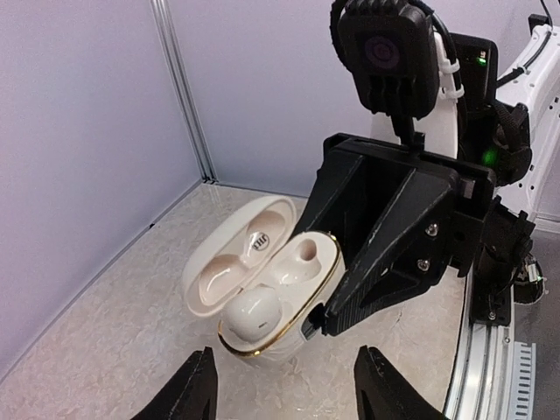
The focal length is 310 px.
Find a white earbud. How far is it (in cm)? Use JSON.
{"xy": [254, 312], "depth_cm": 8.7}
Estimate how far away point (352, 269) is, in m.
0.107
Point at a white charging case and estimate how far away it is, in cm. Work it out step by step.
Pixel: (248, 254)
Endpoints: (211, 233), (306, 316)
Apparent size = sqrt((306 - 211)^2 + (316 - 233)^2) = 126 px
Actual size ≈ 4.1 cm
Depth = focal length * actual size / apparent size = 310 * 4.1 / 126 = 10.1 cm
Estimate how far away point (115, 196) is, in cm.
67.3
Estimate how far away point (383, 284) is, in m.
0.131
